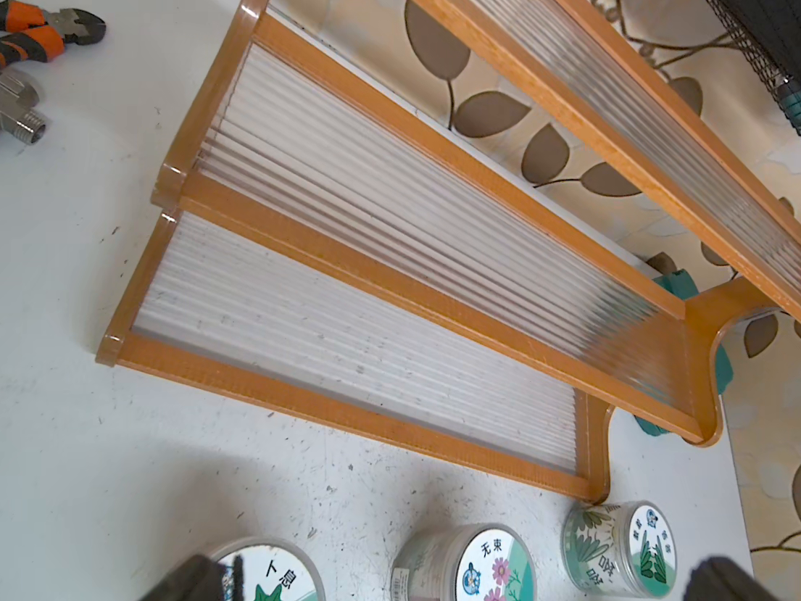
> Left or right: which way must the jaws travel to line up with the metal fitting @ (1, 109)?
Left
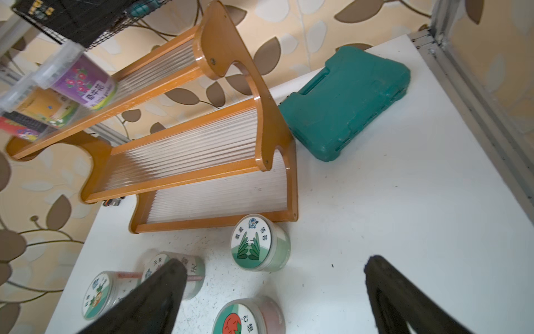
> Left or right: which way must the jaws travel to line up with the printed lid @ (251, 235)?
Left
